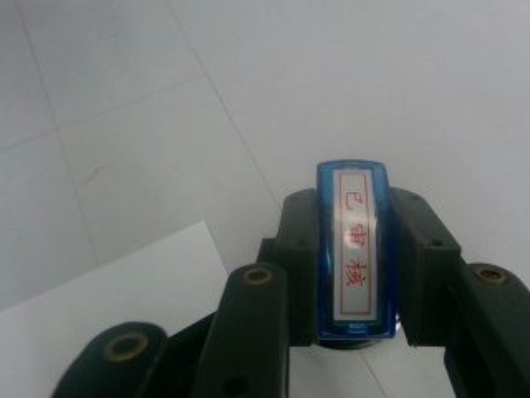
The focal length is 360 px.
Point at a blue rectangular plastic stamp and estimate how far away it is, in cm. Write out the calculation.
Pixel: (356, 241)
Edges: (356, 161), (356, 339)
Apparent span = 339 - 161 = 178 px
Physical span: about 4.8 cm
Distance from the camera = focal length * physical span / apparent span = 360 * 4.8 / 178 = 9.7 cm
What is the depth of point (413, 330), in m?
0.08
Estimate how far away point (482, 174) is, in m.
0.20
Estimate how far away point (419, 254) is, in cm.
7.5
